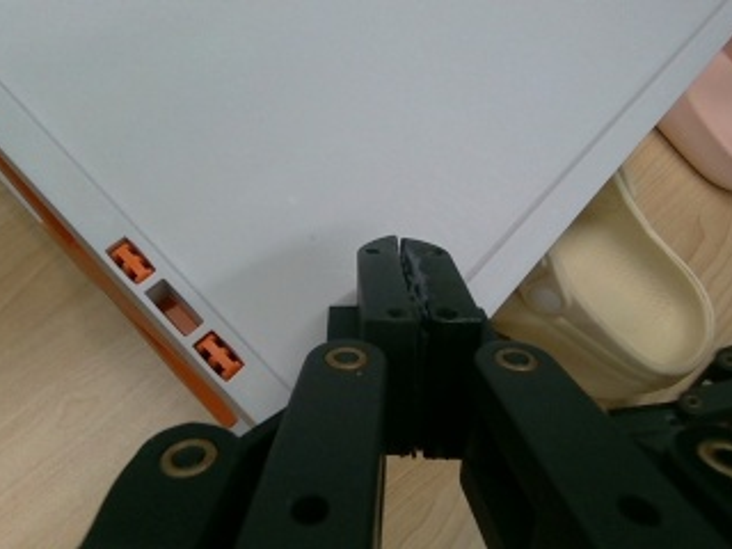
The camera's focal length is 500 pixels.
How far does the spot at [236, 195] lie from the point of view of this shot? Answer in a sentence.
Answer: The spot at [236, 195] is at a depth of 112 millimeters.
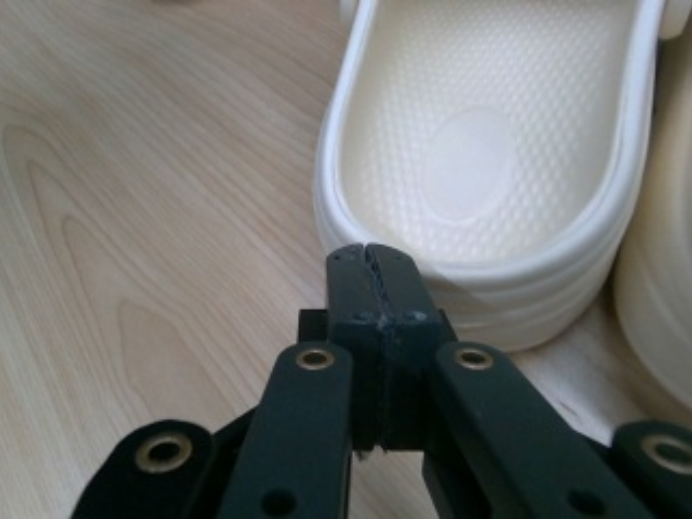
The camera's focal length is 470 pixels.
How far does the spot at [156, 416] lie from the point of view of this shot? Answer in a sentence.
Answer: The spot at [156, 416] is at a depth of 148 millimeters.
